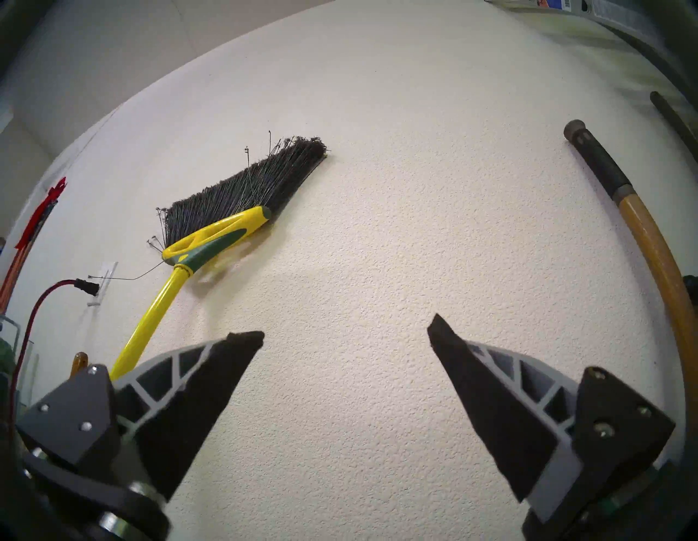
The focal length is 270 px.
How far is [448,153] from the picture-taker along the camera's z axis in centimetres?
44.8

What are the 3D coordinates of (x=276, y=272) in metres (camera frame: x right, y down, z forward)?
(-0.110, 0.012, 0.419)

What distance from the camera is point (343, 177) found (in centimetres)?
49.0

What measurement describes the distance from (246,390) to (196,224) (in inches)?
13.24

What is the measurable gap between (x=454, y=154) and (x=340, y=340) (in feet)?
1.194

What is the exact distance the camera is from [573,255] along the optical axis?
0.984 feet

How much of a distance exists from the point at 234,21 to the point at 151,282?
2.088m

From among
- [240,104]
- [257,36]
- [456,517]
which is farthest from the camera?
[257,36]

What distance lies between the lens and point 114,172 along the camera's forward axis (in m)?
0.950

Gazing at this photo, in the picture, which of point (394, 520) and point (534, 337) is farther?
point (534, 337)

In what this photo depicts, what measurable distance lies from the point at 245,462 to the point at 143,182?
878mm

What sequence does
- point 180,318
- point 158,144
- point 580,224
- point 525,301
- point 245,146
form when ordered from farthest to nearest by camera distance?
point 158,144 > point 245,146 > point 180,318 > point 580,224 > point 525,301

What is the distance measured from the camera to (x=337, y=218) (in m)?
0.441

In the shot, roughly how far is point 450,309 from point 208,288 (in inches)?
15.15

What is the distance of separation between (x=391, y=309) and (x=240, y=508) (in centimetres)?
30.4

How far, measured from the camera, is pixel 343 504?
9.41 inches

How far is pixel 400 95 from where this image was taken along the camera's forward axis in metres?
0.589

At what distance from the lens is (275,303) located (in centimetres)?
38.9

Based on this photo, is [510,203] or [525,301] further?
[510,203]

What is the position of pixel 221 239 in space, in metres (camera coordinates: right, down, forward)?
(-0.203, -0.042, 0.426)

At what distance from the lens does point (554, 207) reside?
1.112 ft

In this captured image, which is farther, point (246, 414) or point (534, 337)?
point (246, 414)

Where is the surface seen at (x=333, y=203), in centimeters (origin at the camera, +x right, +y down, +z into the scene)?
(-2.2, -10.9, 46.3)
